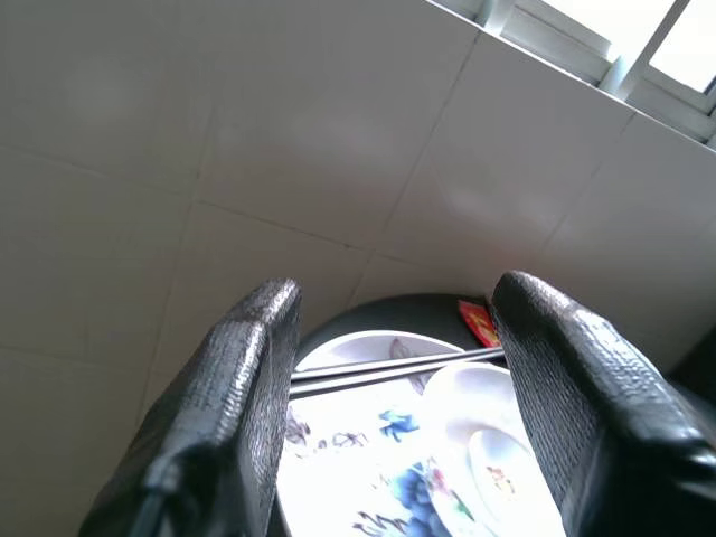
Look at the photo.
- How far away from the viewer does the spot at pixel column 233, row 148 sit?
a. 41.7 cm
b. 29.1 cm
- a
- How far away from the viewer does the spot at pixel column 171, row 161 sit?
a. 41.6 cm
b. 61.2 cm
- a
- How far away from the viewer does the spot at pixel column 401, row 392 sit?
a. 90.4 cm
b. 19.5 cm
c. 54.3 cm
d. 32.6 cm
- d
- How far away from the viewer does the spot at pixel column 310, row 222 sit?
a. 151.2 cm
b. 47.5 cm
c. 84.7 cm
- b
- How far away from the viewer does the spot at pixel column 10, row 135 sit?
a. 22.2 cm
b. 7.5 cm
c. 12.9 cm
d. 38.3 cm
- d
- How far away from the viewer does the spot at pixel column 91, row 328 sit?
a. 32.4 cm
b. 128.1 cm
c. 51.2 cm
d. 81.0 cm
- c
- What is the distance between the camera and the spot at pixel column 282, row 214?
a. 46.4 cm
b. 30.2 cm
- a
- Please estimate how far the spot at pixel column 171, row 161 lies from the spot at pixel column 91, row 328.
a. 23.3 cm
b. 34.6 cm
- a
